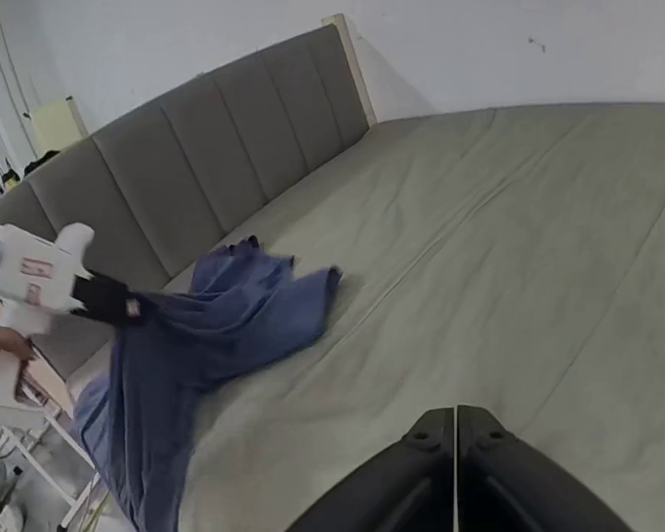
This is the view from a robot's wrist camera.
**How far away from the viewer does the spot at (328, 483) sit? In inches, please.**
It's roughly 14.2 in from the lens.

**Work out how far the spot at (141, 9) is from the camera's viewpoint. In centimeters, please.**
Approximately 181.6 cm.

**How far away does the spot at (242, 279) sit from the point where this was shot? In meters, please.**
About 0.722 m from the camera.

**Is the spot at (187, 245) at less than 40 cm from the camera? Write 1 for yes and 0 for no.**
0

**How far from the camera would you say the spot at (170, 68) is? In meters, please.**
Roughly 1.930 m.

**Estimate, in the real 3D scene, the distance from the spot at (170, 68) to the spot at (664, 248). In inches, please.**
My estimate is 87.7 in.

